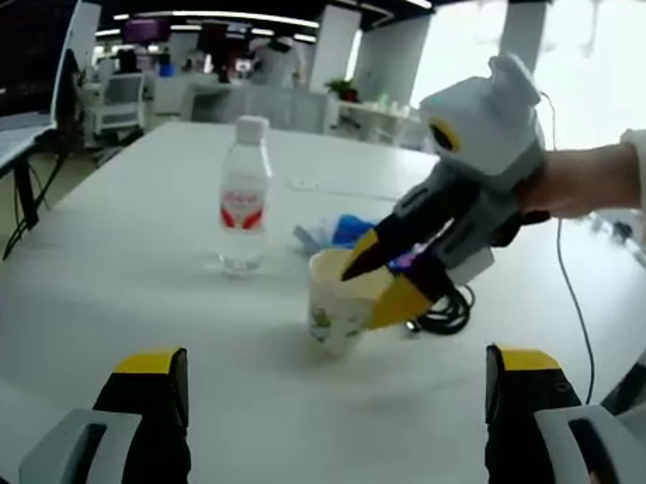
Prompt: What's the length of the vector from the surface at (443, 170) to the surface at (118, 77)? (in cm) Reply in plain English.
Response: distance from the surface at (443, 170) to the surface at (118, 77) is roughly 291.1 cm

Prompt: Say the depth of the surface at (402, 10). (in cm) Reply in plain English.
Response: The surface at (402, 10) sits 396.1 cm from the camera.

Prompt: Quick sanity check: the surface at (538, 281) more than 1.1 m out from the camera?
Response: no

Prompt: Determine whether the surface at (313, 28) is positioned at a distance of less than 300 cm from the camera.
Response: no

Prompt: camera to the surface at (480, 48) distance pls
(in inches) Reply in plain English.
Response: Along the camera's viewing axis, the surface at (480, 48) is 103.0 in out.

